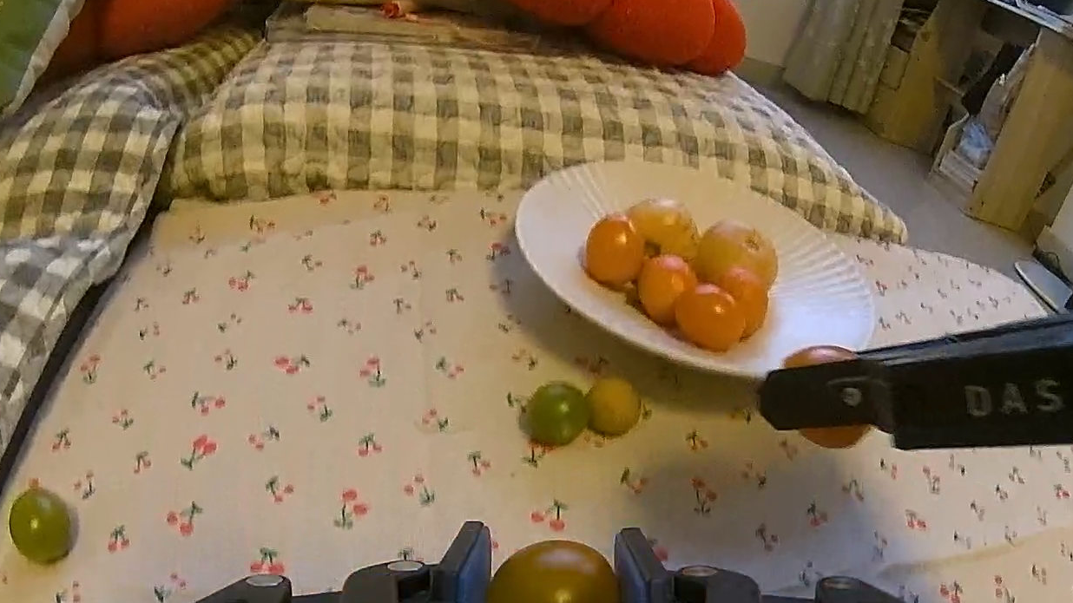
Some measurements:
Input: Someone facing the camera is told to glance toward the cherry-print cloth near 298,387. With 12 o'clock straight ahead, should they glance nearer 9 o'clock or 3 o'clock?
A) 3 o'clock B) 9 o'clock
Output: A
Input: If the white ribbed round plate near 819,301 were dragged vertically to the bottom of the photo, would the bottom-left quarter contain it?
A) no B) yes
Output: A
